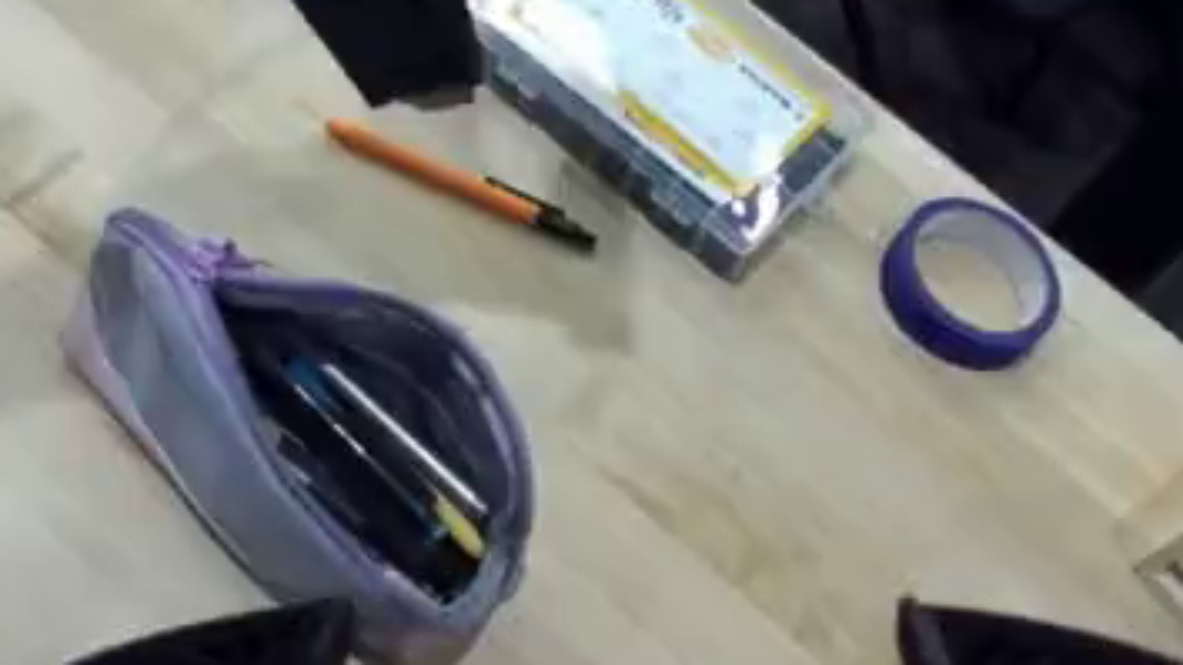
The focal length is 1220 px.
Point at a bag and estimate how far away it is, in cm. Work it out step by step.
Pixel: (185, 325)
Edges: (90, 270), (520, 571)
Apparent size = sqrt((520 - 90)^2 + (571 - 270)^2) = 525 px
True size ≈ 20.8 cm
Depth = focal length * true size / apparent size = 1220 * 20.8 / 525 = 48.3 cm
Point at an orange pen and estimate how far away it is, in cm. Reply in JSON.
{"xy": [482, 192], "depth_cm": 60.9}
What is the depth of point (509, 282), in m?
0.600
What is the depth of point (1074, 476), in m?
0.643
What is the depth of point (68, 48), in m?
0.589
